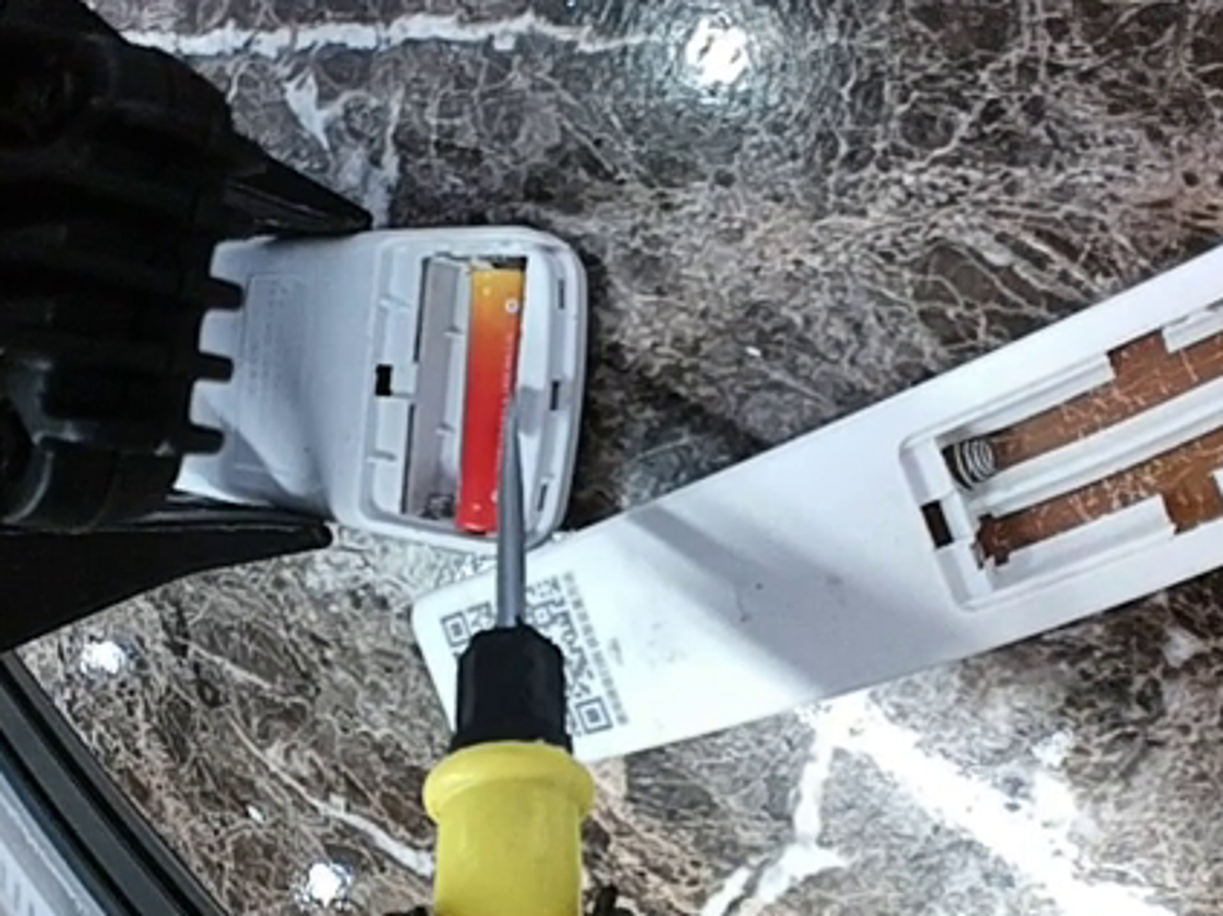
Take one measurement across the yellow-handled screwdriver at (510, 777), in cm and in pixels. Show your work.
Physical size ≈ 1.7 cm
Edges: (429, 777), (588, 777)
Size in the image = 588 − 429 = 159 px
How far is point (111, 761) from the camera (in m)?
0.272
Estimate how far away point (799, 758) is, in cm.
15.2
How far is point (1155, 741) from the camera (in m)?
0.119
